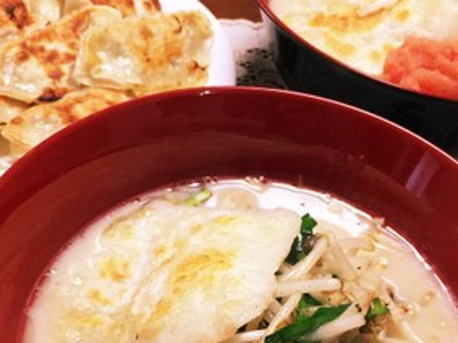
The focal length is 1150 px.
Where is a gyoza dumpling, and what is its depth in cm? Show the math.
Location: (146, 52)
Endpoints: (76, 60), (211, 46)
Size in the image = sqrt((211 - 76)^2 + (60 - 46)^2) = 136 px
Real size: about 6.8 cm
Distance from the camera = focal length * real size / size in the image = 1150 * 6.8 / 136 = 57.5 cm
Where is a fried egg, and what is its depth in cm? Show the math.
Location: (159, 283)
Endpoints: (33, 329), (298, 228)
Size in the image = sqrt((298 - 33)^2 + (329 - 228)^2) = 284 px
Real size: about 10.6 cm
Distance from the camera = focal length * real size / size in the image = 1150 * 10.6 / 284 = 42.9 cm
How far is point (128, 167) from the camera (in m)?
0.465
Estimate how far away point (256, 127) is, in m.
0.470
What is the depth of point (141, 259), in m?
0.452
